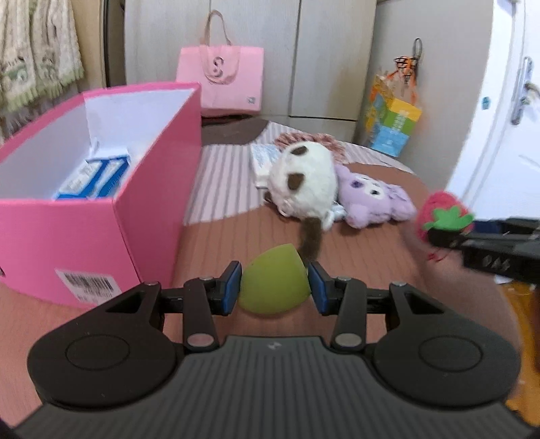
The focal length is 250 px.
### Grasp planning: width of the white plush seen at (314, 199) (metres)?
approximately 0.071 m

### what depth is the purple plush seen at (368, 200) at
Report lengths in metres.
approximately 0.248 m

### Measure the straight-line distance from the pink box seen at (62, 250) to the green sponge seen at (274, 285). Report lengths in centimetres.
approximately 12.6 cm

